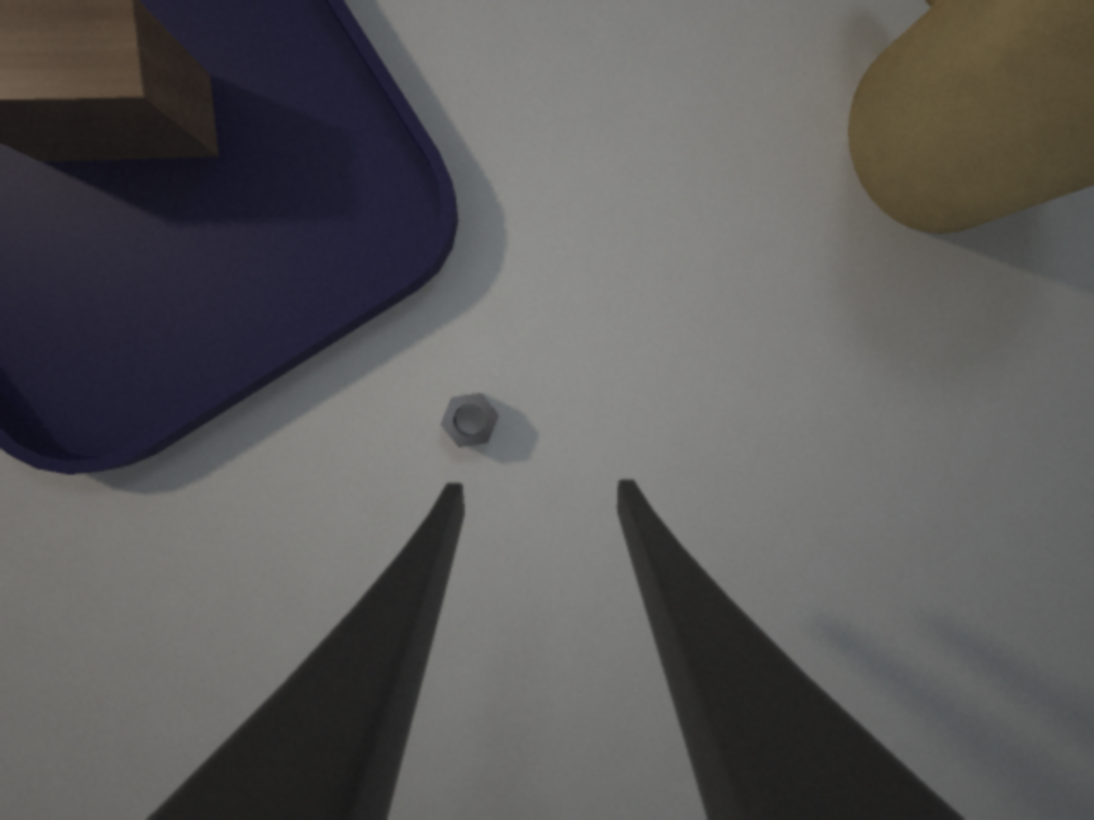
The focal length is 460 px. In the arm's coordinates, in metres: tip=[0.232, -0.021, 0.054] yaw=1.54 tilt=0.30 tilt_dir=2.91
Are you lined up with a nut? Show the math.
Nut: at (452, 421)
Where the gripper would land: (527, 449)
Gap right in the image: about -0.028 m
Gap up in the image: about 0.013 m
Image right, in the arm's axes = (cos(yaw), sin(yaw)) = (cos(1.54), sin(1.54)) = (0.031, 1.000)
Image up, in the arm's axes = (-sin(yaw), cos(yaw)) = (-1.000, 0.031)
Move = gap right * image right + gap up * image up = -0.028 * (0.031, 1.000) + 0.013 * (-1.000, 0.031) = (-0.014, -0.028) m
Goal = tip + move = (0.232, -0.021) + (-0.014, -0.028) = (0.218, -0.049) m
Distance to move = sqrt((-0.014)^2 + (-0.028)^2) = 0.031 m
Lined up (within 0.02 m)? 0.031 >= 0.02, so no
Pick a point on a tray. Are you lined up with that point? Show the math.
Tray: at (214, 240)
Where the gripper would land: (527, 449)
Gap right in the image: about -0.115 m
Gap up in the image: about 0.083 m
Image right, in the arm's axes = (cos(yaw), sin(yaw)) = (cos(1.54), sin(1.54)) = (0.031, 1.000)
Image up, in the arm's axes = (-sin(yaw), cos(yaw)) = (-1.000, 0.031)
Move = gap right * image right + gap up * image up = -0.115 * (0.031, 1.000) + 0.083 * (-1.000, 0.031) = (-0.087, -0.112) m
Goal = tip + move = (0.232, -0.021) + (-0.087, -0.112) = (0.145, -0.133) m
Distance to move = sqrt((-0.087)^2 + (-0.112)^2) = 0.142 m
Lined up (within 0.02 m)? 0.142 >= 0.02, so no
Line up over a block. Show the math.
Block: at (99, 84)
Where the gripper would land: (527, 449)
Gap right in the image: about -0.123 m
Gap up in the image: about 0.116 m
Image right, in the arm's axes = (cos(yaw), sin(yaw)) = (cos(1.54), sin(1.54)) = (0.031, 1.000)
Image up, in the arm's axes = (-sin(yaw), cos(yaw)) = (-1.000, 0.031)
Move = gap right * image right + gap up * image up = -0.123 * (0.031, 1.000) + 0.116 * (-1.000, 0.031) = (-0.120, -0.119) m
Goal = tip + move = (0.232, -0.021) + (-0.120, -0.119) = (0.112, -0.140) m
Distance to move = sqrt((-0.120)^2 + (-0.119)^2) = 0.169 m
Lined up before moving (within 0.02 m)? 0.169 >= 0.02, so no
